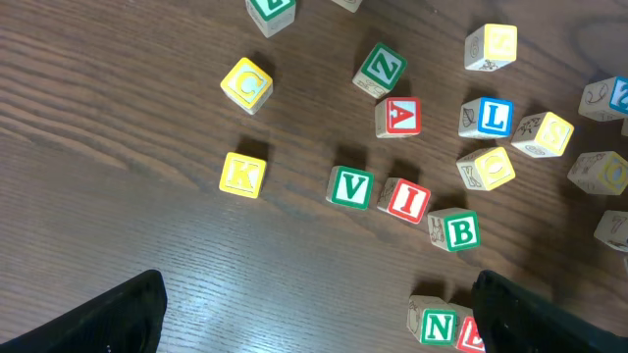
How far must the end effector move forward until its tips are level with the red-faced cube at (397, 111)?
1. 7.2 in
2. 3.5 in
1

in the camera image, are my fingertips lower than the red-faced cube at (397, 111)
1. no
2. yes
2

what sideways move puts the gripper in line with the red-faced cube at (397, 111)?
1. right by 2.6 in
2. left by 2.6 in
1

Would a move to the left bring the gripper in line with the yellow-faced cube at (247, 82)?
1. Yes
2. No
1

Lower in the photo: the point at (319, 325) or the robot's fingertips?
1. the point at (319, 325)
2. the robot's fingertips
1

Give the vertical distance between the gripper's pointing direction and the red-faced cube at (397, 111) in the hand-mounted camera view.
Up by 0.3 in

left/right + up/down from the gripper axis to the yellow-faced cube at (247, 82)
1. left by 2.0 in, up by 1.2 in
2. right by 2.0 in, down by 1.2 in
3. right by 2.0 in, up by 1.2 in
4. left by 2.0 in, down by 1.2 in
1

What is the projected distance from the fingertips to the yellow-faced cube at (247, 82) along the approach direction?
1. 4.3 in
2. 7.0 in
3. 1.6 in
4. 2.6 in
2

